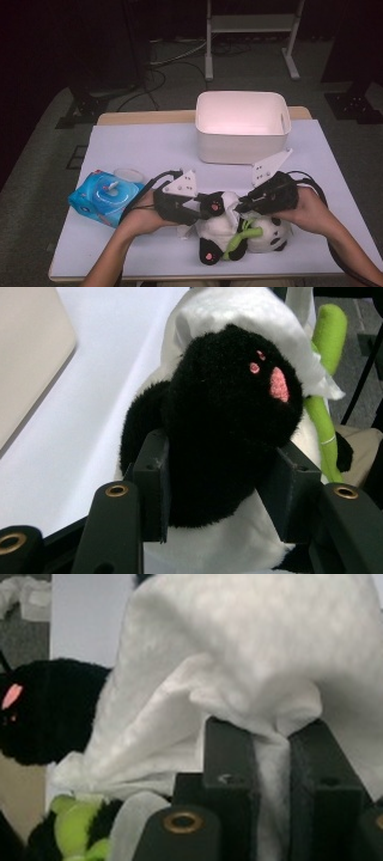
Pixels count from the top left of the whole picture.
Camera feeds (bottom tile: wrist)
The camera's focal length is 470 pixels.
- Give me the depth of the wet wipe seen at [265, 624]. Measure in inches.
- Its depth is about 3.5 inches.
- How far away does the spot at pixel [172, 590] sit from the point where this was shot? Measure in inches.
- 3.8 inches from the camera.
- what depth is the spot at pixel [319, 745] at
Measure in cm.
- Roughly 8.7 centimetres.
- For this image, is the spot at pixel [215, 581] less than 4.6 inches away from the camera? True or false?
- true
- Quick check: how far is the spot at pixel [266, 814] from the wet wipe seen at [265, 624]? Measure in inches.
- That's roughly 1.4 inches.
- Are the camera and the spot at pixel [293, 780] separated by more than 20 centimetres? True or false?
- false
